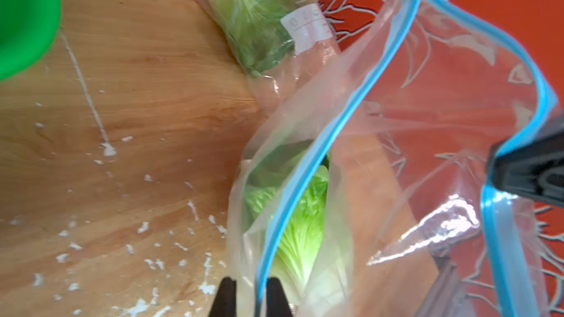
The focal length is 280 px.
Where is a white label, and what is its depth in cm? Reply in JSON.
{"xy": [305, 23], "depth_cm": 38.2}
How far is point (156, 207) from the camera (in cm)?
27.2
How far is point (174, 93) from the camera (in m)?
0.34
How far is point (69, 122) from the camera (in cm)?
25.3
